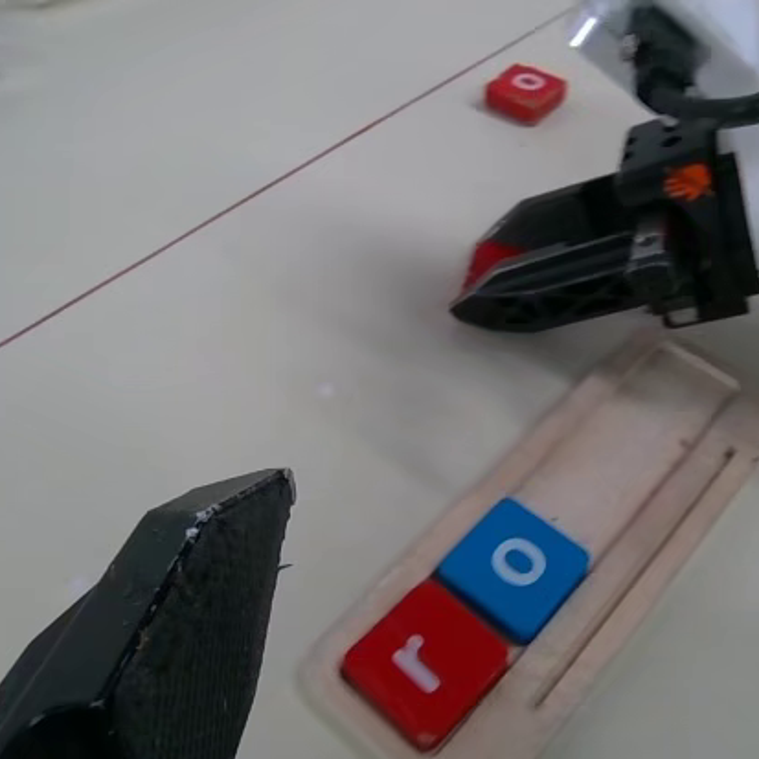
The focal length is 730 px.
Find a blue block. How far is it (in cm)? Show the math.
Location: (515, 568)
Opposite edges: (470, 532), (561, 604)
Apparent size = sqrt((561 - 470)^2 + (604 - 532)^2) = 116 px
True size: about 3.2 cm
Depth = focal length * true size / apparent size = 730 * 3.2 / 116 = 20.1 cm
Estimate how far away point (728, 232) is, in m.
0.201
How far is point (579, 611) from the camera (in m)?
0.192
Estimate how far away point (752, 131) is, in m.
0.190
